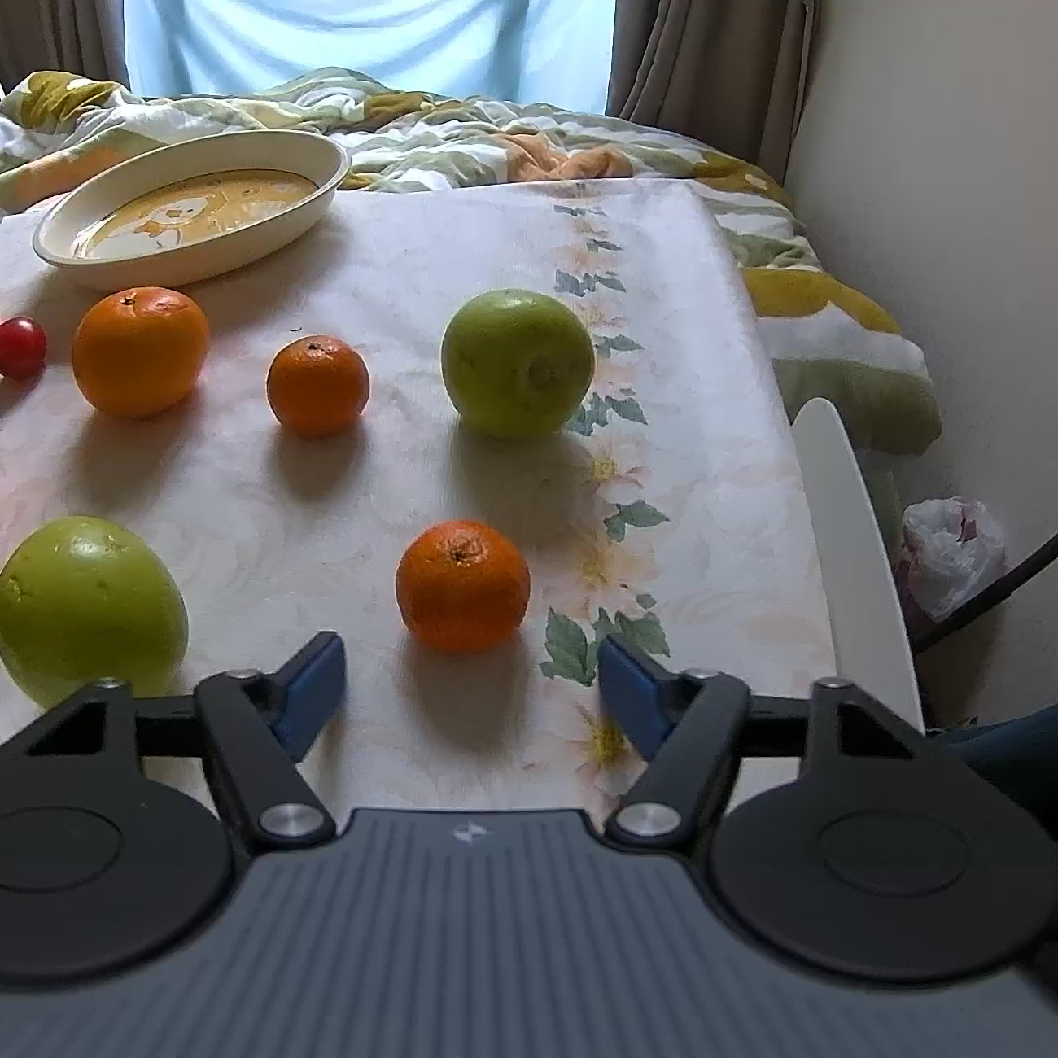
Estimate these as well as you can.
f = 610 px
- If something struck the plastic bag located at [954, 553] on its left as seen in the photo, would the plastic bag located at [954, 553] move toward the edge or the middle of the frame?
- the edge
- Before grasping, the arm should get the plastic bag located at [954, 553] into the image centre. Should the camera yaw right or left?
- right
